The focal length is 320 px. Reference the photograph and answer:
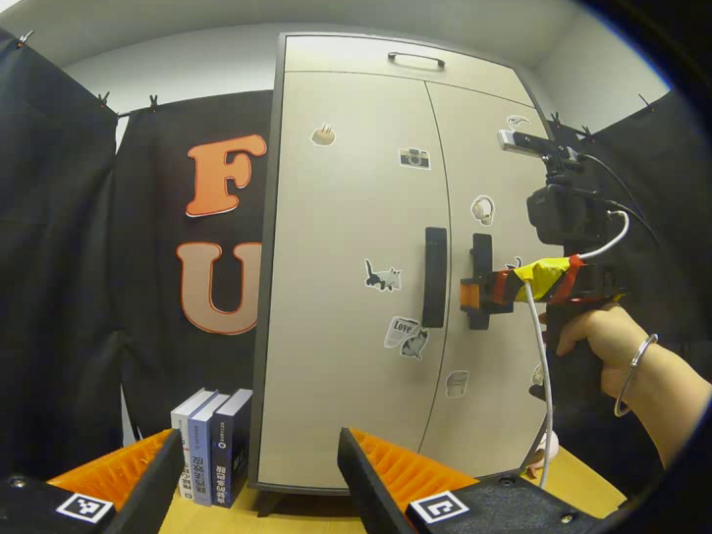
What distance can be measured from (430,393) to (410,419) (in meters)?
0.056

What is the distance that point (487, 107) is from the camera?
492 millimetres

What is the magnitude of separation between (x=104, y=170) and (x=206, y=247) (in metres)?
0.536

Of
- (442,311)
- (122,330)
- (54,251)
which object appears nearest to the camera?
(442,311)

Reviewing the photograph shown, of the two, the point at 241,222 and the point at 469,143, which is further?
the point at 241,222

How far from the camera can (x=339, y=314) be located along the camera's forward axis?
427 mm

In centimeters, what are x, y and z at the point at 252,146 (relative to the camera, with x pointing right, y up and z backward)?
(-32.3, 47.2, -95.6)

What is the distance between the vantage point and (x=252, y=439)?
1.322 ft

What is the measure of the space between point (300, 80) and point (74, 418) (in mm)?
1187

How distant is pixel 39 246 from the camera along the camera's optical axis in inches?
20.11

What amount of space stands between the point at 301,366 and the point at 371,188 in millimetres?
305

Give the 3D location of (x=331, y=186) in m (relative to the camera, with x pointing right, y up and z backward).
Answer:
(-0.031, 0.132, -0.439)

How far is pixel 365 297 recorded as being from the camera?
432 millimetres

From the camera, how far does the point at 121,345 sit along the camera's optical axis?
83.3 centimetres

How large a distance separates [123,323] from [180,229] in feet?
1.434

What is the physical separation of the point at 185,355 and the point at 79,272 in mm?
482

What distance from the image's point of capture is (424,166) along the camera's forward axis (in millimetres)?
461

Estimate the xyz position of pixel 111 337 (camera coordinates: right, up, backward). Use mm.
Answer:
(-811, -273, -799)

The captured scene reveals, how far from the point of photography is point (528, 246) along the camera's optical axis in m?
0.466

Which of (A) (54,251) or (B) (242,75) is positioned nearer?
(A) (54,251)

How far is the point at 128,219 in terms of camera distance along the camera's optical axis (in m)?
0.866

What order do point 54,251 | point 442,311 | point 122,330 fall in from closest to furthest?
point 442,311
point 54,251
point 122,330
